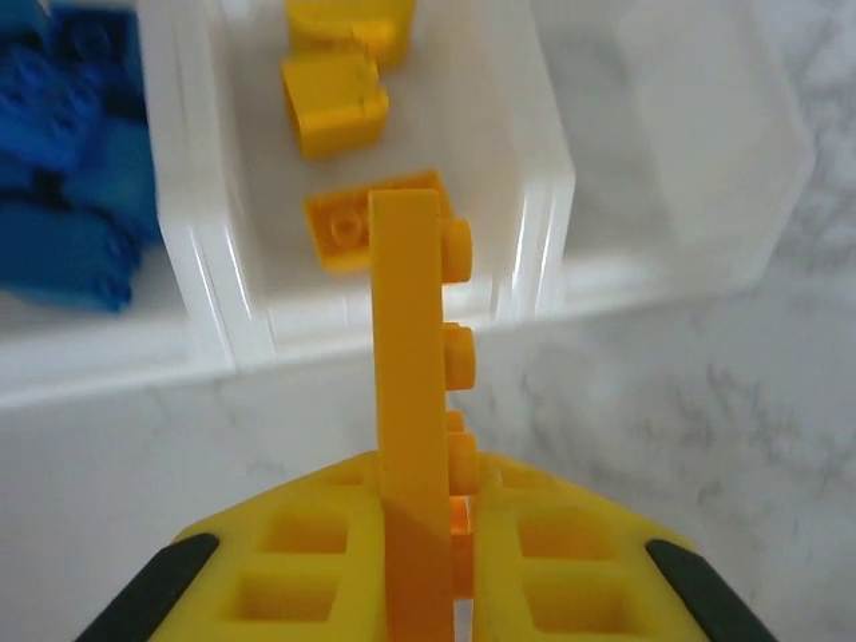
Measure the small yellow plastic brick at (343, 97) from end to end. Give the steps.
Actual size ≈ 4.3 cm
Opposite edges: (287, 111), (381, 88)
Size in pixels = √((381 - 287)² + (111 - 88)²) = 97 px
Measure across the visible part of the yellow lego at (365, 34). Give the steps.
Actual size ≈ 5.8 cm
Opposite edges: (289, 34), (408, 34)
Size in pixels = 408 - 289 = 119 px
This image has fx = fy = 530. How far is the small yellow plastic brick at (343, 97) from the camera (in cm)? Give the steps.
Distance from the camera = focal length × actual size / size in pixels = 530 × 4.3 / 97 = 23.5 cm
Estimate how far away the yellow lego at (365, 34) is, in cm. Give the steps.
Distance from the camera = focal length × actual size / size in pixels = 530 × 5.8 / 119 = 25.8 cm
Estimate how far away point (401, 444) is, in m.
0.077
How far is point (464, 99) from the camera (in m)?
0.227
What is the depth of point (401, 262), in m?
0.081
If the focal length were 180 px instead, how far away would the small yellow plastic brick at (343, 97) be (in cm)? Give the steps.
Distance from the camera = focal length × actual size / size in pixels = 180 × 4.3 / 97 = 8.0 cm
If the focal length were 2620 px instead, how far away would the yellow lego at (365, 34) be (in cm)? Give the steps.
Distance from the camera = focal length × actual size / size in pixels = 2620 × 5.8 / 119 = 127.7 cm
